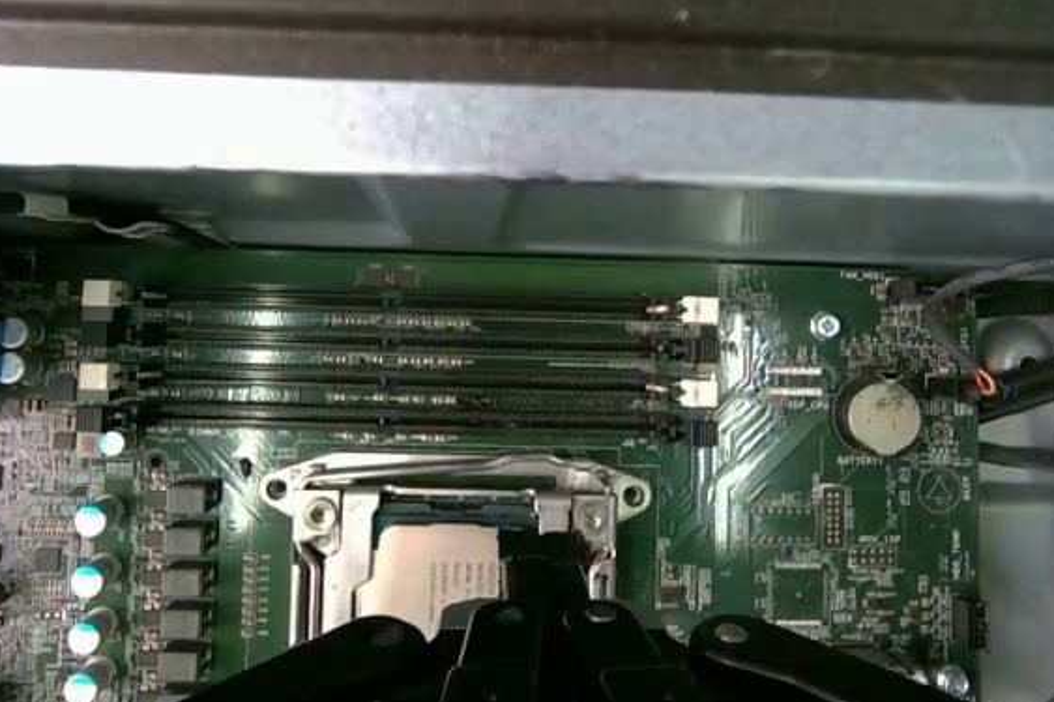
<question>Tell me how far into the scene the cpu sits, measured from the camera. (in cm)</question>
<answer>18.6 centimeters</answer>
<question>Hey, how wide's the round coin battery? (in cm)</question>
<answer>2.3 centimeters</answer>
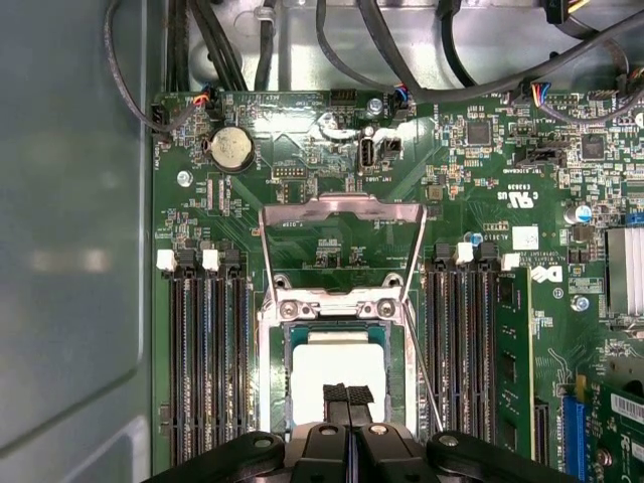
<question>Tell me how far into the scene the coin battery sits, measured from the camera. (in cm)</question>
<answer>19.1 centimeters</answer>
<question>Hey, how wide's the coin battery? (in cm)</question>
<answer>2.1 centimeters</answer>
